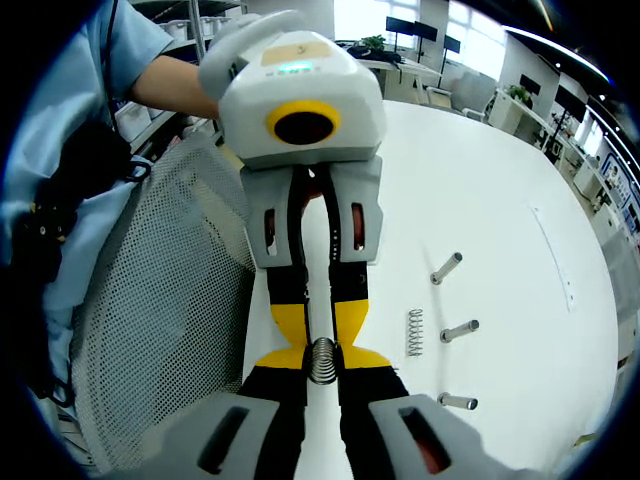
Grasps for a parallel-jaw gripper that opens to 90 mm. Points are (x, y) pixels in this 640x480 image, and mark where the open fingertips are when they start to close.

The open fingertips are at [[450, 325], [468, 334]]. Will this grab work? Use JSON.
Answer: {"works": true}

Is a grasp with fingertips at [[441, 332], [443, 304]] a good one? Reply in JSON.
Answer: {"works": false, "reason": "misses"}

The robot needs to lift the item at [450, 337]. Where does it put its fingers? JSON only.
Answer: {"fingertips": [[445, 352], [469, 312]]}

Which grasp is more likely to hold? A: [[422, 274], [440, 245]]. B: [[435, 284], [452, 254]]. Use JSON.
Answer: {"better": "B", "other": "slips"}

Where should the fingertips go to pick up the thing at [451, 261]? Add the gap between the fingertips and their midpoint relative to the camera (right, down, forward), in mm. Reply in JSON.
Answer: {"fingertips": [[436, 248], [456, 292]], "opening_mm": 59, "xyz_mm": [142, 26, 216]}

